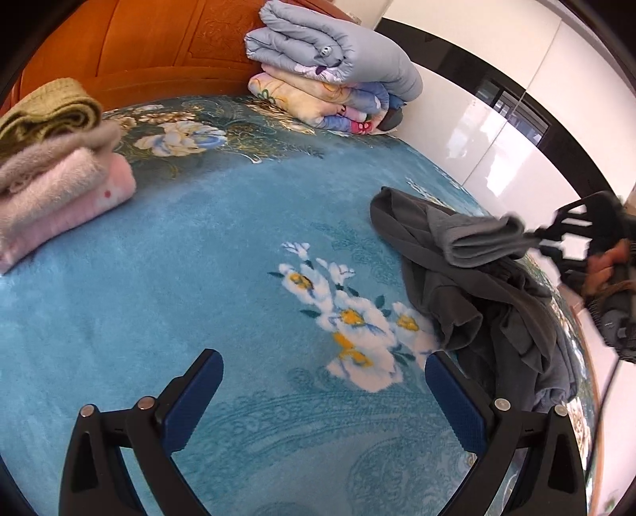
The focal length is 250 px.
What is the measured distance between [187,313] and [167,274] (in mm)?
49

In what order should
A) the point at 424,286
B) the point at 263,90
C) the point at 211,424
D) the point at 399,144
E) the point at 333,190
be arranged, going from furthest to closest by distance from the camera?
1. the point at 399,144
2. the point at 263,90
3. the point at 333,190
4. the point at 424,286
5. the point at 211,424

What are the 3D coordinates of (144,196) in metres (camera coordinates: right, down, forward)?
(-0.234, -0.104, 0.251)

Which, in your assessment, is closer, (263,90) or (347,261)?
(347,261)

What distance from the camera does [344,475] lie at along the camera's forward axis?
0.490ft

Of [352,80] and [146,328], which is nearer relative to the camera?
[146,328]

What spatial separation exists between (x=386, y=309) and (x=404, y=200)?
19.4 centimetres

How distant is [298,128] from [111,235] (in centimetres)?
61.0

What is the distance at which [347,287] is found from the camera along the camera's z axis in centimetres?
28.2

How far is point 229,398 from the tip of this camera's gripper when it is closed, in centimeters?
9.7

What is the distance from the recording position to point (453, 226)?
25.9cm

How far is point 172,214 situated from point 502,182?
165.7cm

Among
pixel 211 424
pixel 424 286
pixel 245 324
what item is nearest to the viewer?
pixel 211 424

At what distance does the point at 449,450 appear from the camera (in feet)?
0.620

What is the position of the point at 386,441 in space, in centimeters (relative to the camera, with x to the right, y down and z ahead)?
(6.1, 15.4, 18.2)

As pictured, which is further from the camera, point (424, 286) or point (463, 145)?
point (463, 145)

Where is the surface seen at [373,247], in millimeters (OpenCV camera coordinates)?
(79, -41, 357)

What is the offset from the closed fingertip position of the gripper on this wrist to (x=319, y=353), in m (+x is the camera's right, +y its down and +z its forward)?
(-0.001, 0.037, 0.085)

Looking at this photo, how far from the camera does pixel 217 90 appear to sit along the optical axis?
0.643 meters

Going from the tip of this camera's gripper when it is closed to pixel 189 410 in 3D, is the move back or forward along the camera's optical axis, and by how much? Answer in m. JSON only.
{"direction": "back", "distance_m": 0.061}

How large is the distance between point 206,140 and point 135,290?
1.206 ft

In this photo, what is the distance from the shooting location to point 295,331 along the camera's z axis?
0.221 m

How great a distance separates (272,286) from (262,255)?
0.044 meters

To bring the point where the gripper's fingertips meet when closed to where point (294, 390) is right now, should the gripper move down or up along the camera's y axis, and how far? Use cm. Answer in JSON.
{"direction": "down", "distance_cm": 6.2}

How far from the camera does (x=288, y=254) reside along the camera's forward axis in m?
0.284

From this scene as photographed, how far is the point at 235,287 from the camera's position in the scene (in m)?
0.228

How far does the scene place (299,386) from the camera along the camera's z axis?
0.626 feet
